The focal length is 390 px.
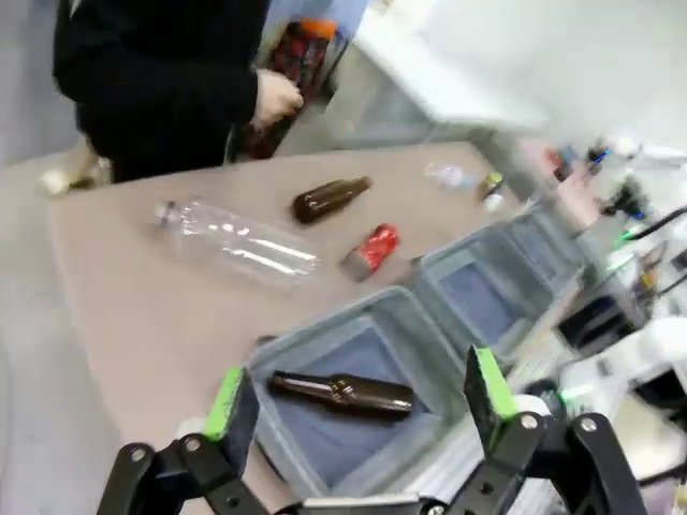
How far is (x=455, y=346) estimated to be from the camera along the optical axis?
0.596 m

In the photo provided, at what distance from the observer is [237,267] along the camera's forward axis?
556mm

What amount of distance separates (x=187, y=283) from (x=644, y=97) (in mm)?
3687

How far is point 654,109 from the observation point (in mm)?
2383

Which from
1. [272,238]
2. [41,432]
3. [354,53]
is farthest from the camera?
[354,53]

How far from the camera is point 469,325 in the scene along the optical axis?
1.877ft

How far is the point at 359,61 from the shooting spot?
2032 mm

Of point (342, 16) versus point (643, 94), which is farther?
point (643, 94)

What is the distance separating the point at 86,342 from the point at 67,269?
10.7 cm

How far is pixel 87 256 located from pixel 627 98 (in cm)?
378.2

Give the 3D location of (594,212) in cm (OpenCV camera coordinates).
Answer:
(153.8, -31.0, 203.7)

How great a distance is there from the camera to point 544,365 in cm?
96.2

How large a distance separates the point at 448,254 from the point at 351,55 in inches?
70.93

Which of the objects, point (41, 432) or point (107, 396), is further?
point (41, 432)

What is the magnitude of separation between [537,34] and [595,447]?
3.432m

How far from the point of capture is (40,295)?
1.055 m

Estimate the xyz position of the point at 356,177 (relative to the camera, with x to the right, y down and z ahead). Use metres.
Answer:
(0.028, -0.181, 0.808)

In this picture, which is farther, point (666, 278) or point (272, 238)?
point (666, 278)

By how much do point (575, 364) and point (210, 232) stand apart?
3.281 feet

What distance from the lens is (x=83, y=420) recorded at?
940 millimetres

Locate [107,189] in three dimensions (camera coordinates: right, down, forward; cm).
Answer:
(-36.1, -11.3, 51.4)

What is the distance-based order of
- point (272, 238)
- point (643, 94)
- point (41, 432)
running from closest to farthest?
point (272, 238), point (41, 432), point (643, 94)

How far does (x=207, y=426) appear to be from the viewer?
103 millimetres
